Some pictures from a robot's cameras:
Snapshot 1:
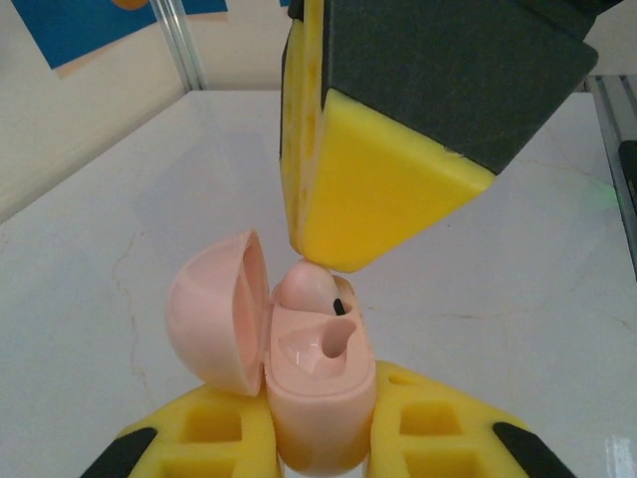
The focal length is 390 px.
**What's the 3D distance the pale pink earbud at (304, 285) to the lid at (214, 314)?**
2.6 centimetres

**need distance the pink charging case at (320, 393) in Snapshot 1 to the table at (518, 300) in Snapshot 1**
28.9 centimetres

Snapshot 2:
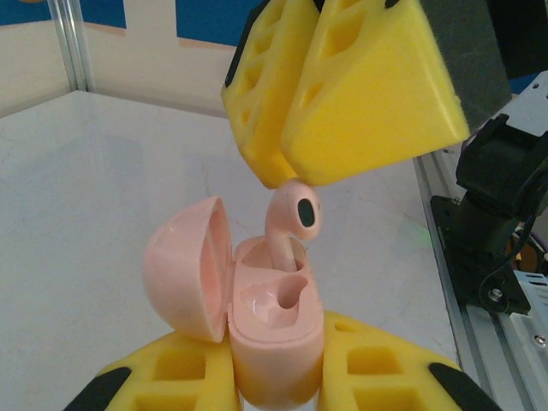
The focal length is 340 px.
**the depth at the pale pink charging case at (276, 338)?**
6.3 centimetres

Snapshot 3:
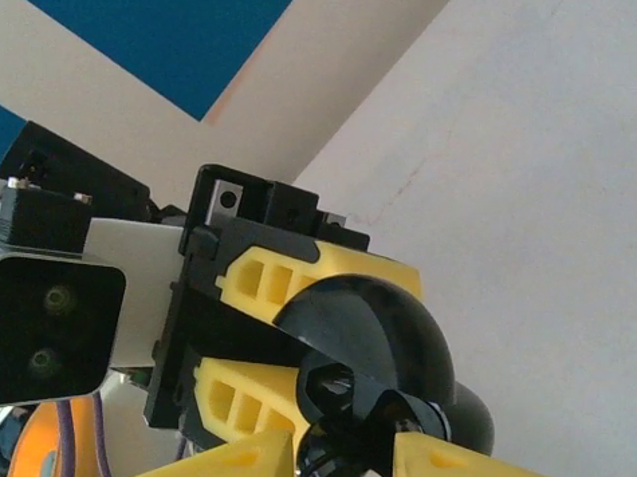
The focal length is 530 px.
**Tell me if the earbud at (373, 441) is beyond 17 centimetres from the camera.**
no

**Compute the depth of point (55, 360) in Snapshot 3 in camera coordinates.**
15.0 centimetres

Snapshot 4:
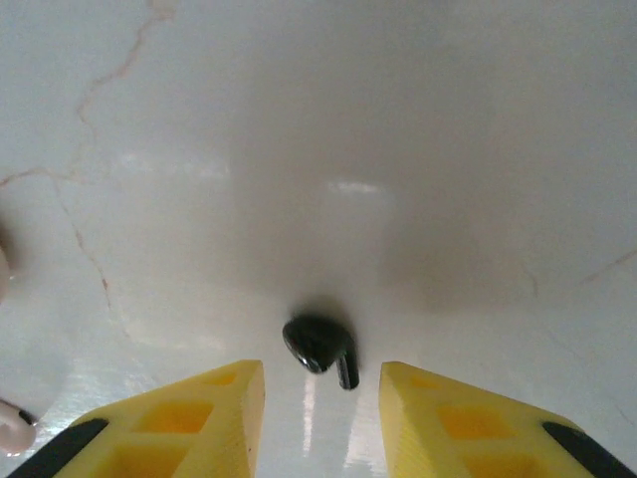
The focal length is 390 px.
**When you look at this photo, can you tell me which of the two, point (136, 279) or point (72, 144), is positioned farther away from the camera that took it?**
point (136, 279)

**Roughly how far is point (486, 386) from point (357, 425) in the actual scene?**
5.0 centimetres

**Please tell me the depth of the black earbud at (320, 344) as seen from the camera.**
10.2 centimetres

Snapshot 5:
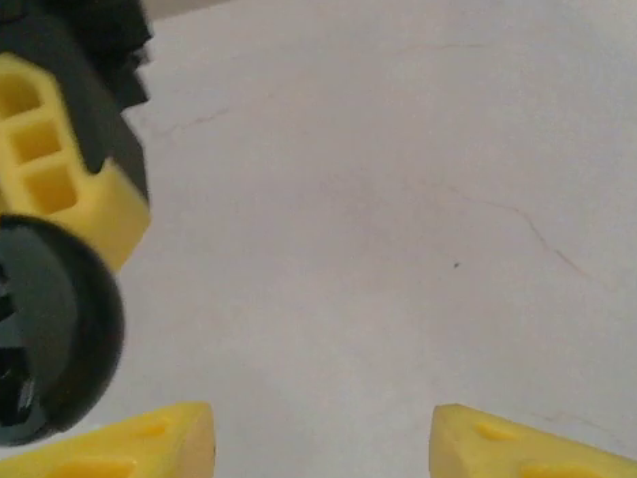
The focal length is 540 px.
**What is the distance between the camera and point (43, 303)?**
10.1 centimetres

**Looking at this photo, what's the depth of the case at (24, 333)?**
10.1 centimetres

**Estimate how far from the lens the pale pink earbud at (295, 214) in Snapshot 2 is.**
7.4 centimetres

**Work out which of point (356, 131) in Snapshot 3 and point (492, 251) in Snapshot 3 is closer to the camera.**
point (492, 251) in Snapshot 3

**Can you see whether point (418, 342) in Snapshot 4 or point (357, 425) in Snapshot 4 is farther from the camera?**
point (357, 425) in Snapshot 4

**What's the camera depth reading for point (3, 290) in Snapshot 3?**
13.5 centimetres

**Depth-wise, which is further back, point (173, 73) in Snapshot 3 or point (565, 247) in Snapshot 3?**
point (173, 73) in Snapshot 3

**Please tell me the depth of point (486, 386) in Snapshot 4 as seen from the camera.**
11.9 centimetres

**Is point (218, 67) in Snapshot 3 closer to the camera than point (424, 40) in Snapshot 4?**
no

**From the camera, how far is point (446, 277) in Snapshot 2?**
36.8 centimetres

